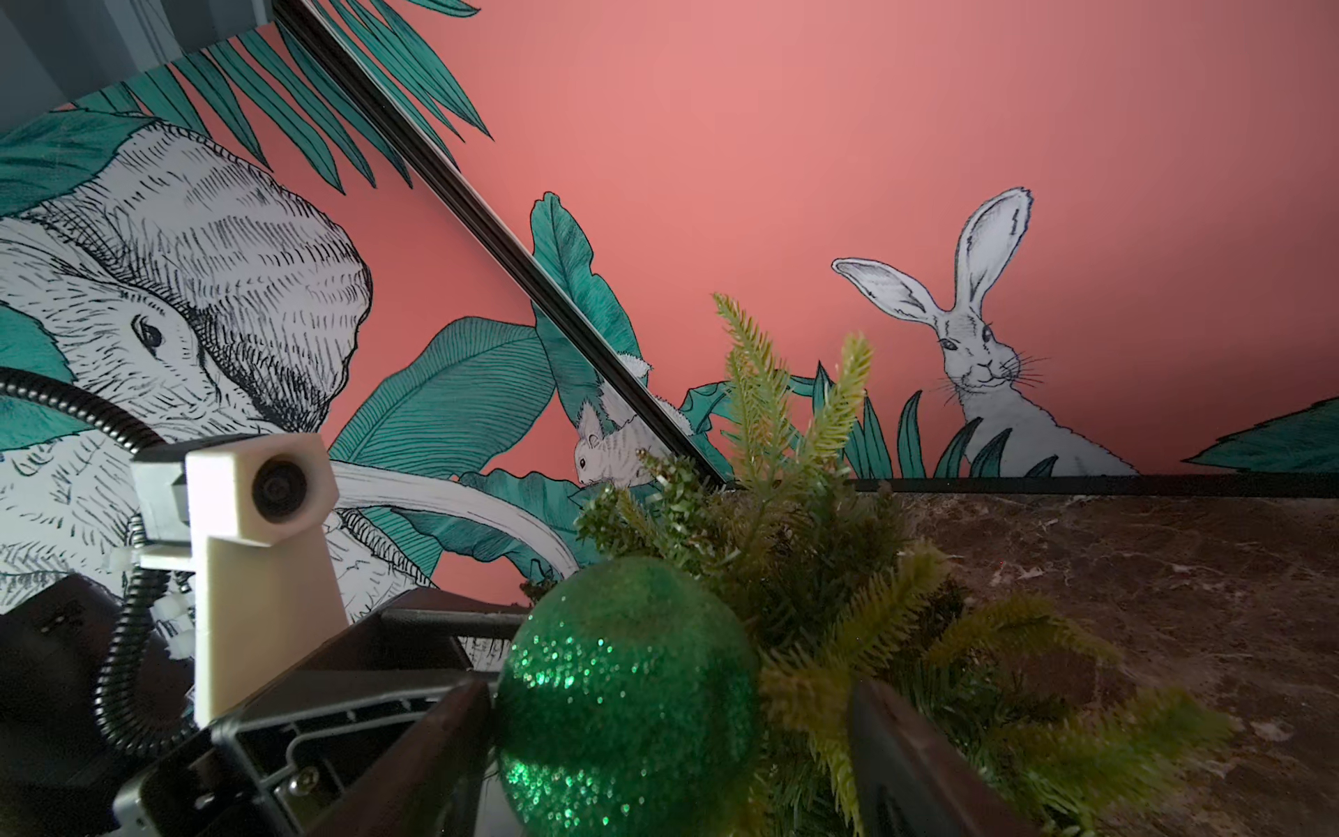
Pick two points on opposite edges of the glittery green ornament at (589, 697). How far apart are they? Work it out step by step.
Physical size ≈ 5.3 cm
Opposite edges: (497, 697), (757, 697)
Apparent size = 757 − 497 = 260 px
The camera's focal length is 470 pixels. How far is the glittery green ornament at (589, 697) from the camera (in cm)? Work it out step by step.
Distance from the camera = focal length × physical size / apparent size = 470 × 5.3 / 260 = 9.6 cm
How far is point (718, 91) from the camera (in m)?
0.414
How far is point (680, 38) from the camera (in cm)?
40.1
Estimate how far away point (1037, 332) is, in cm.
39.6
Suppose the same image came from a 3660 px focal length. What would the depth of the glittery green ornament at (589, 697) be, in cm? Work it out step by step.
Distance from the camera = focal length × physical size / apparent size = 3660 × 5.3 / 260 = 74.6 cm
